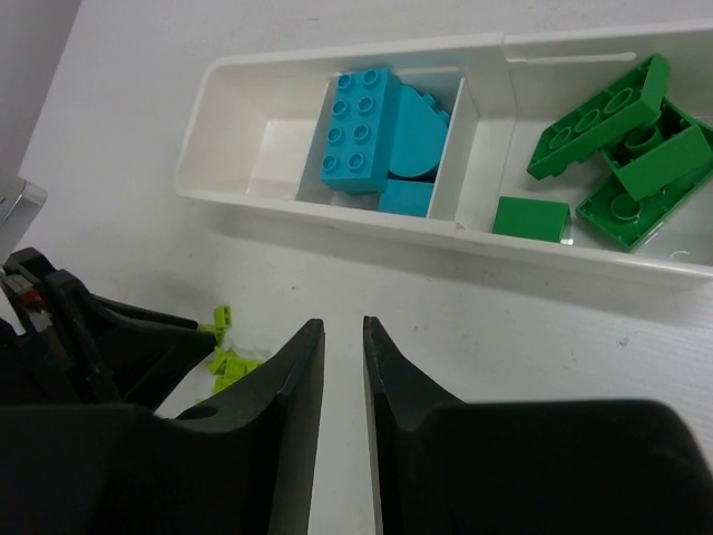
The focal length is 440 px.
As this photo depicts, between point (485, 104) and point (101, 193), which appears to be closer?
point (485, 104)

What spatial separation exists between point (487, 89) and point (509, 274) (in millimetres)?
100

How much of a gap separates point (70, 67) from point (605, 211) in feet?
1.984

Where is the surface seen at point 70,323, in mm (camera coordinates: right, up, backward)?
(-141, -26, -213)

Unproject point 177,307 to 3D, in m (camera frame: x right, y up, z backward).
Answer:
(-0.146, -0.029, -0.355)

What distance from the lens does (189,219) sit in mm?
369

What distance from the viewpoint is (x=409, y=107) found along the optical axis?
24.3cm

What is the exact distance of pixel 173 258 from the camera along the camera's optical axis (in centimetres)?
36.9

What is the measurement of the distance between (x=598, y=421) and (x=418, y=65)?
231 millimetres

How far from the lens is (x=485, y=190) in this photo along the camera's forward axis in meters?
0.249

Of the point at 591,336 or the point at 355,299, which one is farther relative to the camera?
the point at 355,299

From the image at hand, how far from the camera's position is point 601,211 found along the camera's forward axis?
213 millimetres

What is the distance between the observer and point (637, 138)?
18.7cm

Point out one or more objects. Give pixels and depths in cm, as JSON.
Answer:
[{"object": "yellow-green bricks", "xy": [228, 359], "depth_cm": 30.1}, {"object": "white tray", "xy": [334, 56], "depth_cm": 24.5}]

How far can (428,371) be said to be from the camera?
0.249 meters

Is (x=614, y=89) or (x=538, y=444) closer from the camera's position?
(x=538, y=444)

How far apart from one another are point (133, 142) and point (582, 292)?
42.0cm

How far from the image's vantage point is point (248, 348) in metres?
0.312
